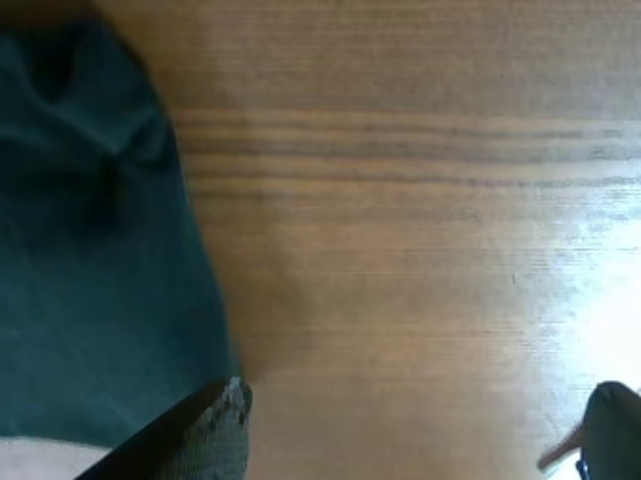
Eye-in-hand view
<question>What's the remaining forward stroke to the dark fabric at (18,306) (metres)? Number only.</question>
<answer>0.129</answer>
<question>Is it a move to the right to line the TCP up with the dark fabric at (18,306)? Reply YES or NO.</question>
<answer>NO.</answer>
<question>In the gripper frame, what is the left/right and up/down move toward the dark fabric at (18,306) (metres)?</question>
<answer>left 0.158, down 0.075</answer>
